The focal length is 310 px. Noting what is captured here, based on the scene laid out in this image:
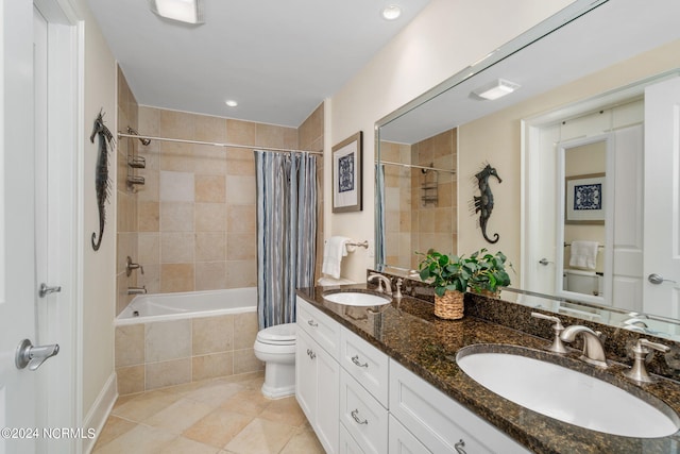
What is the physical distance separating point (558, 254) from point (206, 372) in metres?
2.60

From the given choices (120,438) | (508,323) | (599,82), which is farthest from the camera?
(120,438)

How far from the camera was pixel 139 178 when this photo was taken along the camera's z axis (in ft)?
9.50

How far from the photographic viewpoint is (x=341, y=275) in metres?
2.62

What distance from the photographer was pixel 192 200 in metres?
3.35

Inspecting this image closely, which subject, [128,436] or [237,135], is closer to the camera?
[128,436]

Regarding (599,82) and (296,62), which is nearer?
(599,82)

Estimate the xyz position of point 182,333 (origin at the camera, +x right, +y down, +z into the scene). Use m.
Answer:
(-1.25, 0.84, 2.49)

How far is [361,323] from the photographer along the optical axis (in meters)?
1.30

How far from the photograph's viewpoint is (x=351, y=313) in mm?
1476

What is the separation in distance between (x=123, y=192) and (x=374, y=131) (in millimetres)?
2061

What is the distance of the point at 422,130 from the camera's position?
1.78 meters

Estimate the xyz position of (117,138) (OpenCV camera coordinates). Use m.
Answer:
(-1.66, -0.66, 2.35)

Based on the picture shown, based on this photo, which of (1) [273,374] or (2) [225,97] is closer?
(1) [273,374]

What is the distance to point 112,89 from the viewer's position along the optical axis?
218cm

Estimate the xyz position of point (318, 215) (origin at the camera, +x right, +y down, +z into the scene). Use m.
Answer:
(-0.21, -0.11, 3.08)

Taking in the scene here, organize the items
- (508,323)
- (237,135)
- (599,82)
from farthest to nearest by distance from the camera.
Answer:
(237,135), (508,323), (599,82)

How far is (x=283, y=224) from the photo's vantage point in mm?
2844

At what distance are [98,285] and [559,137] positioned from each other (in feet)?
8.08

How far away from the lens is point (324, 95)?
282cm

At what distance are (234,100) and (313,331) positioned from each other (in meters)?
2.30

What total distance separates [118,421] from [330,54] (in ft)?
9.12

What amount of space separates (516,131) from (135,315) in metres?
3.07
